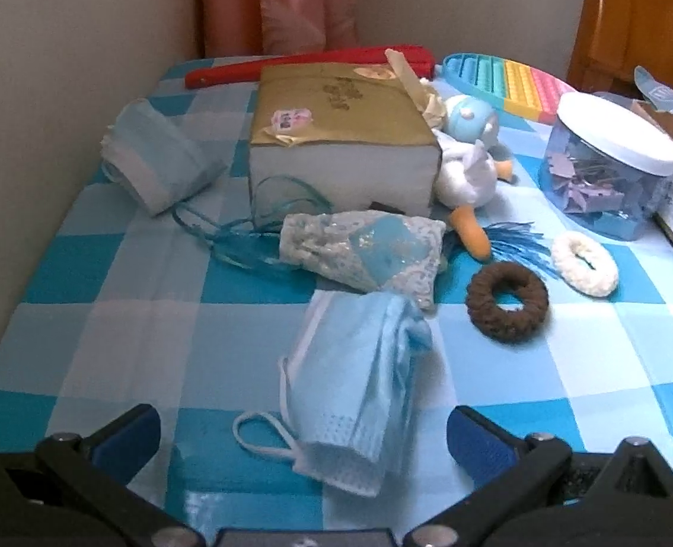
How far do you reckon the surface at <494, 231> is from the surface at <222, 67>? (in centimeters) 33.6 centimeters
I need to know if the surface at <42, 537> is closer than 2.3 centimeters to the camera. No
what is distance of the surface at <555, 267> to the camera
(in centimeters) 23.9 centimeters
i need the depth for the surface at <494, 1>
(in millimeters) 1015 millimeters
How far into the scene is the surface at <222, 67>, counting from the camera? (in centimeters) 42.8 centimeters
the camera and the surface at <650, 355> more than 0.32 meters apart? No
